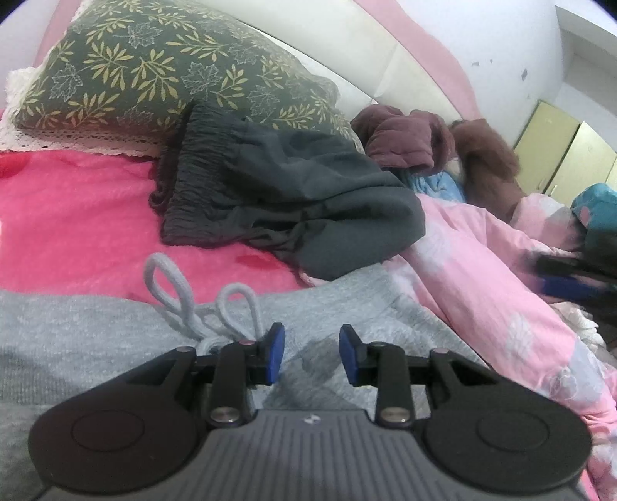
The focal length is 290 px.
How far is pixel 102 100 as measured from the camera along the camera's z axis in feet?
0.555

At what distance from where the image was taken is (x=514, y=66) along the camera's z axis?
43.79 inches

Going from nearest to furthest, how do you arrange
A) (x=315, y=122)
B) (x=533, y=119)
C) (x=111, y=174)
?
(x=111, y=174), (x=315, y=122), (x=533, y=119)

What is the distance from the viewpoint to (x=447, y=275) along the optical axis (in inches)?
11.50

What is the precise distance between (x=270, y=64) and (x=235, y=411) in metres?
0.333

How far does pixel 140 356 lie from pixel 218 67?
0.840 feet

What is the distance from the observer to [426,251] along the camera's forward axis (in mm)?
297

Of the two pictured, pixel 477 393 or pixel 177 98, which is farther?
pixel 177 98

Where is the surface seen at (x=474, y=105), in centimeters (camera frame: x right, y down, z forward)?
(75.6, -73.5, 106.2)

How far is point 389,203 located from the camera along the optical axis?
28.0 cm

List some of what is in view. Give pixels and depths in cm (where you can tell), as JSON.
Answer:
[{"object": "white headboard", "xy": [347, 46], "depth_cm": 58.3}, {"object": "dark grey garment", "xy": [293, 192], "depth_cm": 23.4}, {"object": "leaf-print pillow", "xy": [154, 73], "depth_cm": 18.5}, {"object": "pink floral quilt", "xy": [482, 277], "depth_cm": 29.8}, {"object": "hot-pink blanket", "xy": [77, 216], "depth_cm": 14.8}, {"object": "grey sweatpants", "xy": [115, 339]}]

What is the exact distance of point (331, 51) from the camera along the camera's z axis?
0.571 meters

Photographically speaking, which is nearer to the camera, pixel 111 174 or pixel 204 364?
pixel 204 364

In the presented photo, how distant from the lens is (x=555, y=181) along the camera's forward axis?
1456mm

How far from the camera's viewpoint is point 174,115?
0.713 ft

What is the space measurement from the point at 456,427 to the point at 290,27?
700mm

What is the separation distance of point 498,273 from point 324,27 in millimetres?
639

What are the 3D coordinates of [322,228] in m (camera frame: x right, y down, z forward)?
(0.009, -0.030, 0.265)
